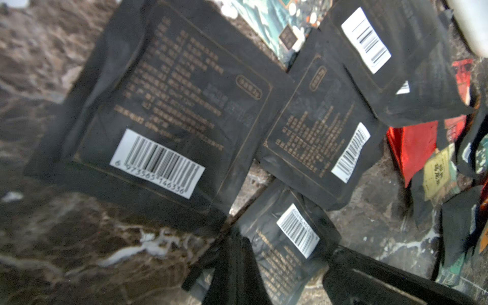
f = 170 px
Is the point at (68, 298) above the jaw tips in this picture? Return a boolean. False
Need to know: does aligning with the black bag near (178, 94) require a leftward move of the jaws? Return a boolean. True
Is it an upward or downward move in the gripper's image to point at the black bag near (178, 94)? up
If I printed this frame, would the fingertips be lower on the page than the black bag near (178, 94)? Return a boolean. True
